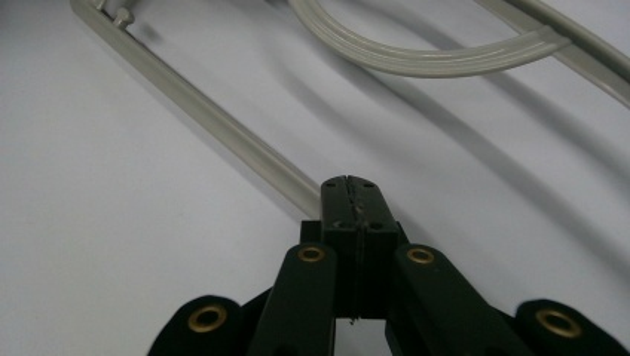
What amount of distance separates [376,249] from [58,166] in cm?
15.5

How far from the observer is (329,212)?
0.263 feet

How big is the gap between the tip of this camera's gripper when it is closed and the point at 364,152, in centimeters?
3.4

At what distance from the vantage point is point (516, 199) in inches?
4.87

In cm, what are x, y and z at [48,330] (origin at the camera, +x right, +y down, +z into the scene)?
(-9.8, 5.6, 11.8)

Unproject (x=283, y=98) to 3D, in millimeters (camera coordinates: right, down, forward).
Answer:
(-15, -38, 155)

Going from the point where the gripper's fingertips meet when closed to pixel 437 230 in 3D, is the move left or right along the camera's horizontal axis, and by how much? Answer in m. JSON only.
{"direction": "right", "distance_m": 0.038}

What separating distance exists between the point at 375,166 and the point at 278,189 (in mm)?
41

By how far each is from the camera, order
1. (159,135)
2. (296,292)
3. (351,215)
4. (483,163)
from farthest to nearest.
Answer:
(159,135), (483,163), (351,215), (296,292)

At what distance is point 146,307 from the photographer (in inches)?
4.65

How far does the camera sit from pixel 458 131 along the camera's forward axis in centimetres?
13.9

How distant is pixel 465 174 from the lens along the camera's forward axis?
0.130 metres

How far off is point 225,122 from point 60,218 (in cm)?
8.1

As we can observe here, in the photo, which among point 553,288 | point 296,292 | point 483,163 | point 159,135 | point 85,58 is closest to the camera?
point 296,292

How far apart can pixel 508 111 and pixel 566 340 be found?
0.117 m

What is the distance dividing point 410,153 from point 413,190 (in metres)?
0.017

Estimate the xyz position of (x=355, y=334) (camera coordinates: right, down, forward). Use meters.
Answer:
(0.012, 0.044, 0.089)

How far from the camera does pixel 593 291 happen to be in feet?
0.354

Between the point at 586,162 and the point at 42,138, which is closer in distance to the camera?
the point at 586,162

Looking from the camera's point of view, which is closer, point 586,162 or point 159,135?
point 586,162

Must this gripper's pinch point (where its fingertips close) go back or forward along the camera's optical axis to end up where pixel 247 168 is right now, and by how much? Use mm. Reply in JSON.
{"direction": "forward", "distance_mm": 27}

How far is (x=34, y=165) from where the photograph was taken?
15.1cm

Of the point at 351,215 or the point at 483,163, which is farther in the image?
the point at 483,163

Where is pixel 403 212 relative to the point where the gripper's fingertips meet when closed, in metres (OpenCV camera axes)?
(0.026, 0.007, 0.013)

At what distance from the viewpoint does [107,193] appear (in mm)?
140

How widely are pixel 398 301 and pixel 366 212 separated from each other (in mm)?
22

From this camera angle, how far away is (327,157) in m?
0.139
